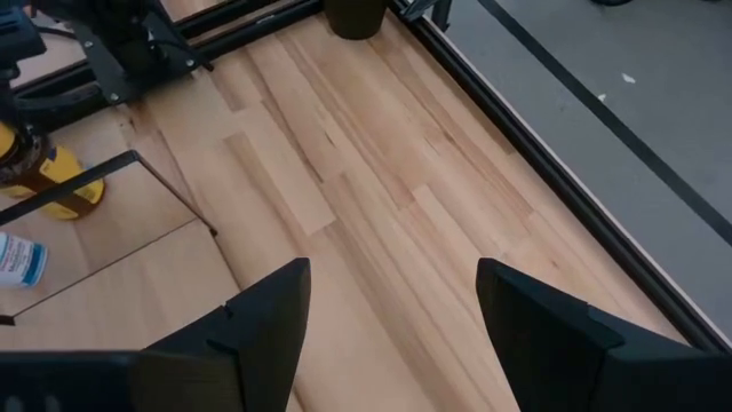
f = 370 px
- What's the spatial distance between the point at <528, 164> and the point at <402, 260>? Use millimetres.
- Looks like 216 mm.
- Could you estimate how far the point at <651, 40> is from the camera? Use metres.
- The camera is 1.718 m from the point at <651, 40>.
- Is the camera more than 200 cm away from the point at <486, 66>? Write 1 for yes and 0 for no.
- 0
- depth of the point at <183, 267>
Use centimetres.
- The camera is 38.8 cm from the point at <183, 267>.
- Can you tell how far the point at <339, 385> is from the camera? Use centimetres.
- It's about 38.9 cm away.
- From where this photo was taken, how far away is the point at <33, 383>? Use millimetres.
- About 36 mm from the camera.
